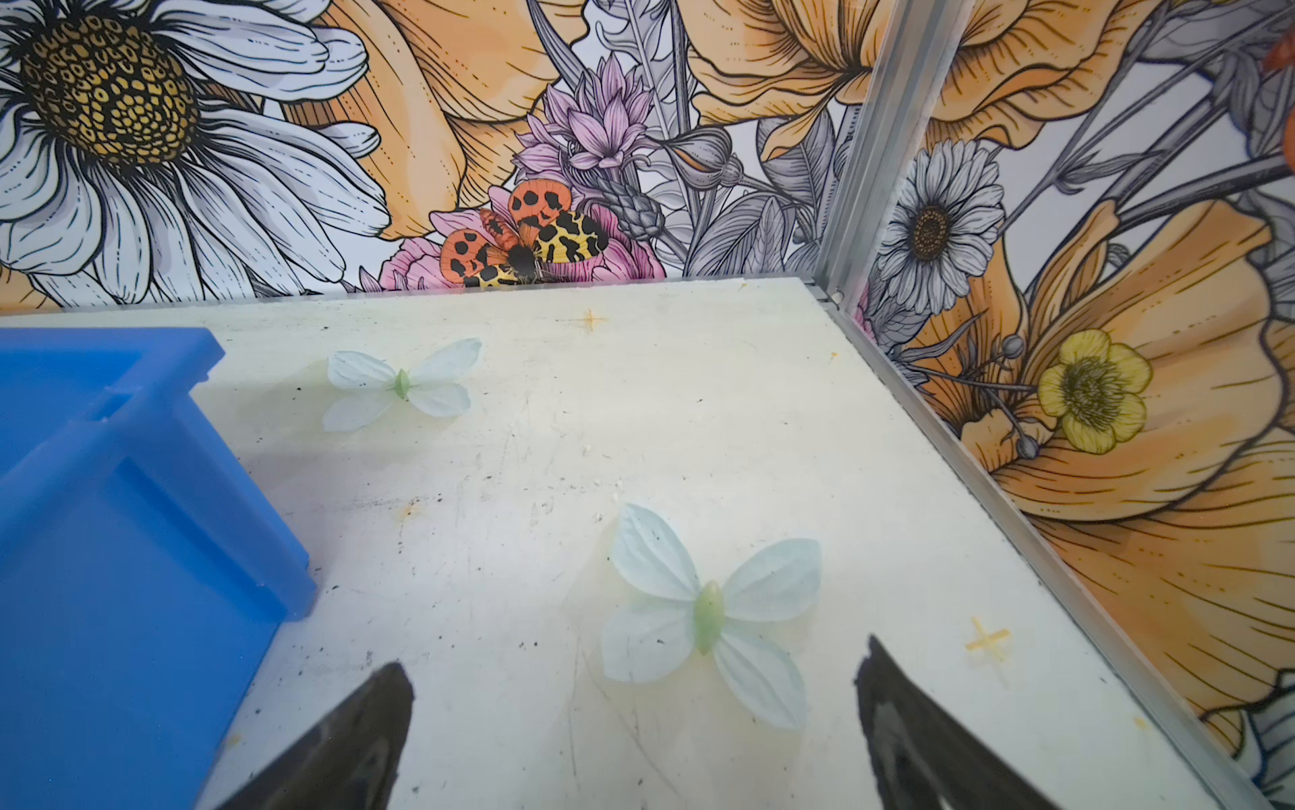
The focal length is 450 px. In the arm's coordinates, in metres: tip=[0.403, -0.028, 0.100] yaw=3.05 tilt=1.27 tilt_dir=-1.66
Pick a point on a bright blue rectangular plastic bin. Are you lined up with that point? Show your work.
Bright blue rectangular plastic bin: at (126, 561)
Spot straight below the gripper: (626, 785)
Gap right in the image ~ -0.146 m
Gap up in the image ~ 0.036 m
Image right, in the arm's axes = (cos(yaw), sin(yaw)) = (cos(3.05), sin(3.05)) = (-0.996, 0.091)
Image up, in the arm's axes = (-sin(yaw), cos(yaw)) = (-0.091, -0.996)
Move = gap right * image right + gap up * image up = -0.146 * (-0.996, 0.091) + 0.036 * (-0.091, -0.996) = (0.142, -0.049) m
Target = tip + move = (0.403, -0.028) + (0.142, -0.049) = (0.545, -0.077) m
Distance to move = sqrt(0.142**2 + (-0.049)**2) = 0.150 m
Lined up (within 0.02 m)? 0.150 >= 0.02, so no
